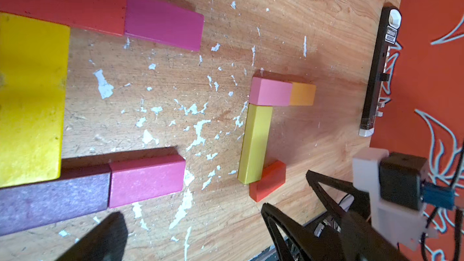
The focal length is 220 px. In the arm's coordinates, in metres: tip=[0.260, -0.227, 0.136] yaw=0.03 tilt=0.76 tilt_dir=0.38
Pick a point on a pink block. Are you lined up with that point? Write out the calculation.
Pink block: at (144, 179)
Going straight down, the gripper lands at: (137, 138)
Offset right in the image: about -0.003 m
Offset up in the image: about -0.028 m
Image right, in the arm's axes = (cos(yaw), sin(yaw)) = (cos(0.03), sin(0.03)) = (1.000, 0.030)
Image up, in the arm's axes = (-sin(yaw), cos(yaw)) = (-0.030, 1.000)
Move = offset right * image right + offset up * image up = -0.003 * (1.000, 0.030) + (-0.028) * (-0.030, 1.000) = (-0.002, -0.028) m
New position = tip + move = (0.260, -0.227) + (-0.002, -0.028) = (0.258, -0.255) m
Length of the move = sqrt((-0.002)^2 + (-0.028)^2) = 0.028 m
Lined up (within 0.02 m)? 0.028 >= 0.02, so no
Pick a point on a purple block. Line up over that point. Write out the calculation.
Purple block: at (157, 22)
Going straight down, the gripper lands at: (137, 138)
Offset right in the image: about 0.017 m
Offset up in the image: about 0.085 m
Image right, in the arm's axes = (cos(yaw), sin(yaw)) = (cos(0.03), sin(0.03)) = (1.000, 0.030)
Image up, in the arm's axes = (-sin(yaw), cos(yaw)) = (-0.030, 1.000)
Move = offset right * image right + offset up * image up = 0.017 * (1.000, 0.030) + 0.085 * (-0.030, 1.000) = (0.014, 0.086) m
New position = tip + move = (0.260, -0.227) + (0.014, 0.086) = (0.274, -0.141) m
Length of the move = sqrt(0.014^2 + 0.086^2) = 0.087 m
Lined up to begin with (within 0.02 m)? 0.087 >= 0.02, so no
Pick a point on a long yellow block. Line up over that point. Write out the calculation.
Long yellow block: at (33, 42)
Going straight down, the gripper lands at: (137, 138)
Offset right in the image: about -0.054 m
Offset up in the image: about 0.072 m
Image right, in the arm's axes = (cos(yaw), sin(yaw)) = (cos(0.03), sin(0.03)) = (1.000, 0.030)
Image up, in the arm's axes = (-sin(yaw), cos(yaw)) = (-0.030, 1.000)
Move = offset right * image right + offset up * image up = -0.054 * (1.000, 0.030) + 0.072 * (-0.030, 1.000) = (-0.056, 0.070) m
New position = tip + move = (0.260, -0.227) + (-0.056, 0.070) = (0.204, -0.157) m
Length of the move = sqrt((-0.056)^2 + 0.070^2) = 0.090 m
Lined up to begin with (within 0.02 m)? 0.090 >= 0.02, so no
